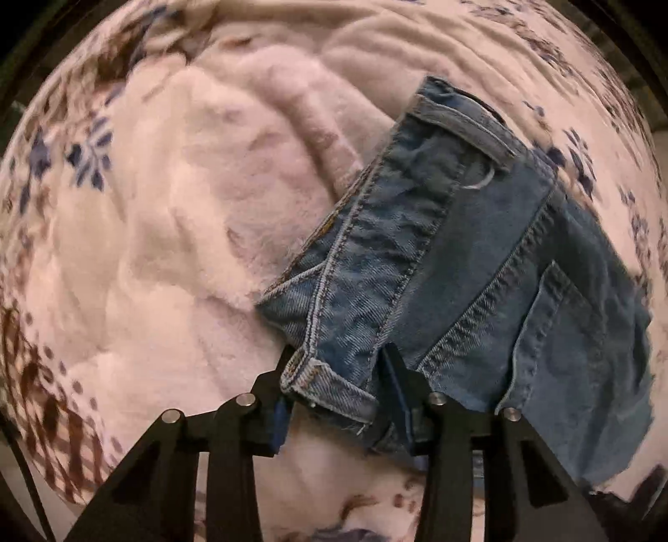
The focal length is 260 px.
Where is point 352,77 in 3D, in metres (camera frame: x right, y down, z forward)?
(0.011, -0.139, 0.133)

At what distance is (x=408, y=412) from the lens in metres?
0.066

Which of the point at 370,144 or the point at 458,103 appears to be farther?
the point at 370,144

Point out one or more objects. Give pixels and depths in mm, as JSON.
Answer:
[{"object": "blanket", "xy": [167, 250], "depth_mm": 119}, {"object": "jeans", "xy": [480, 258], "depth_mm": 103}]

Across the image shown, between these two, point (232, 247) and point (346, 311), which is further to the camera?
point (232, 247)

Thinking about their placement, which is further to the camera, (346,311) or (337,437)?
(337,437)

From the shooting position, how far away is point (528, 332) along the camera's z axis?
0.365 feet

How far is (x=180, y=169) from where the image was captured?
0.404 feet

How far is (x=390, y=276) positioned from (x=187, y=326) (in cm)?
10.3

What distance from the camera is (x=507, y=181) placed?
10.1 cm

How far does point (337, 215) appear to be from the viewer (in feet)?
0.310

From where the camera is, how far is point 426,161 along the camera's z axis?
95mm

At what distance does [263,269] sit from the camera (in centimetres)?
12.1

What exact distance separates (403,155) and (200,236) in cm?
10.4

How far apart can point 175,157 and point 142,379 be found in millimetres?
136

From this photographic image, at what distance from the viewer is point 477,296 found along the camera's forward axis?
0.338 feet

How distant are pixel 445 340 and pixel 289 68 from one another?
19.2 cm

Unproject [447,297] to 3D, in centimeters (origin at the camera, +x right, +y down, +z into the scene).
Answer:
(4.7, 0.6, 10.1)
